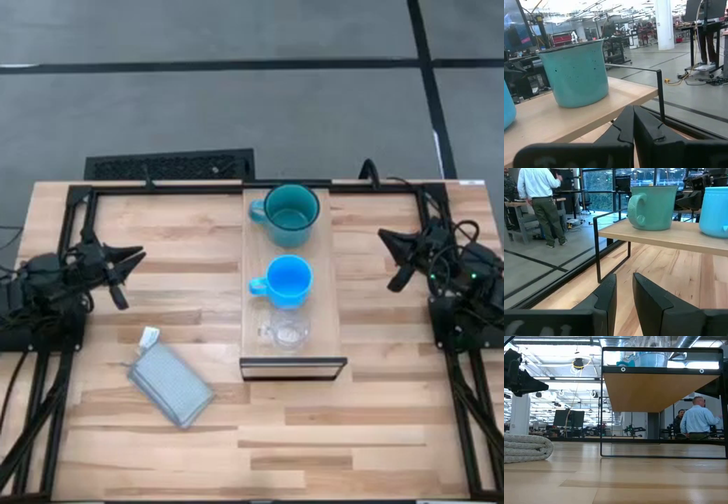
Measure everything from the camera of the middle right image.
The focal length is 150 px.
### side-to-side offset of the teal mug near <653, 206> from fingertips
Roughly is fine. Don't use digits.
Eight centimetres to the right.

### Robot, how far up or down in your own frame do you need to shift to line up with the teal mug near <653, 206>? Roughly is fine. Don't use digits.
Four centimetres up.

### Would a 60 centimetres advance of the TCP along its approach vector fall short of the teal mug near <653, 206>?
No.

